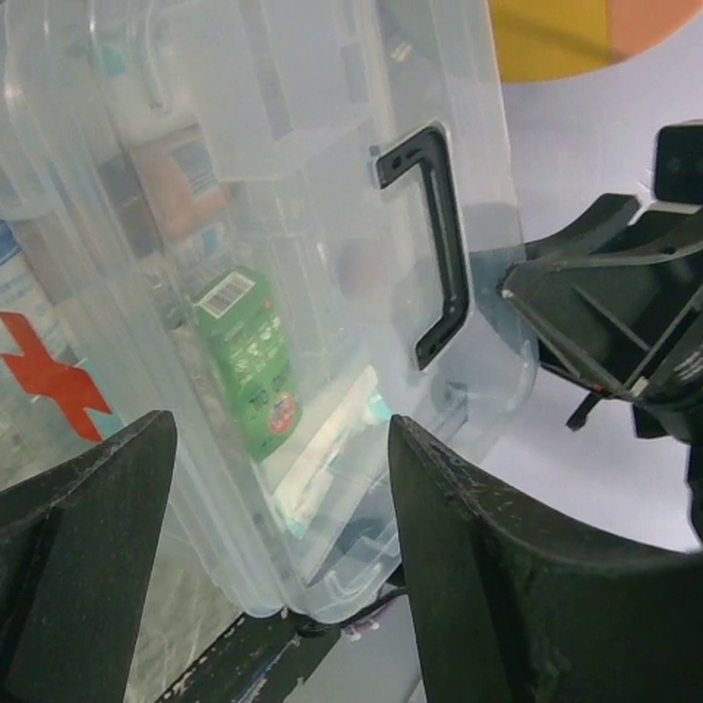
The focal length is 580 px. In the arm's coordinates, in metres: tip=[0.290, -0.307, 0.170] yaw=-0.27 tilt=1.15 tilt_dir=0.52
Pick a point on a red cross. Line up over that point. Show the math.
Red cross: at (51, 380)
Spot straight below the gripper: (201, 407)
Error right in the image ≈ -0.007 m
Error up in the image ≈ 0.002 m
Image right, in the arm's axes = (cos(yaw), sin(yaw)) = (cos(-0.27), sin(-0.27)) = (0.964, -0.267)
Image up, in the arm's axes = (-sin(yaw), cos(yaw)) = (0.267, 0.964)
Move = error right × image right + error up × image up = -0.007 × (0.964, -0.267) + 0.002 × (0.267, 0.964) = (-0.006, 0.004) m
Goal = tip + move = (0.290, -0.307) + (-0.006, 0.004) = (0.284, -0.303) m
Length of the move = √((-0.006)² + 0.004²) = 0.007 m
Lined up before moving (within 0.02 m)? 0.007 < 0.02, so yes
